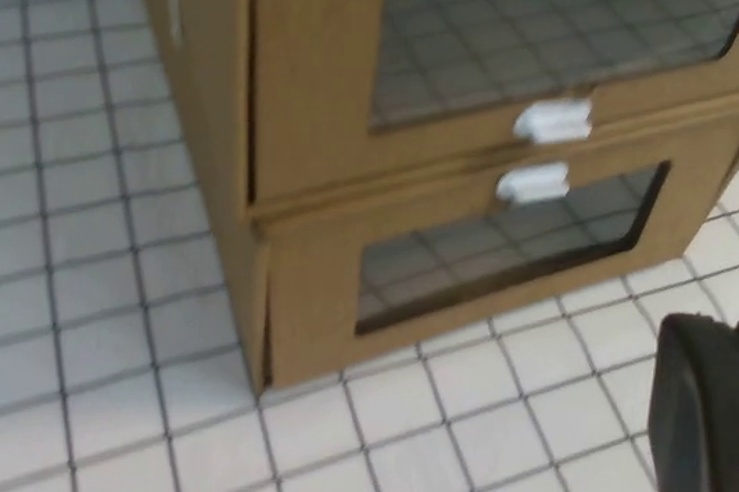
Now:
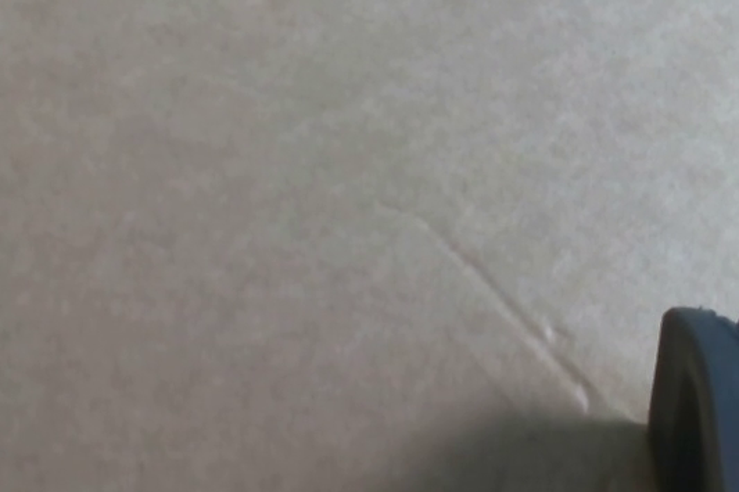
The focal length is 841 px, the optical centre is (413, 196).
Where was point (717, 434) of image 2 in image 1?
on the gripper
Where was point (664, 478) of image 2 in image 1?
on the gripper
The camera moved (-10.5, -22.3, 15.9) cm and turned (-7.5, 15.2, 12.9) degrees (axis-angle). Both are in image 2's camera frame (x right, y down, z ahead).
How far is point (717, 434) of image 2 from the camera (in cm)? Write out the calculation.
Same point in image 1: it moves with the camera, so can't triangulate
Estimated depth ≈ 8.3 cm
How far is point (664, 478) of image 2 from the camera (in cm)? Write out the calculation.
Same point in image 1: it moves with the camera, so can't triangulate
Estimated depth ≈ 11.1 cm
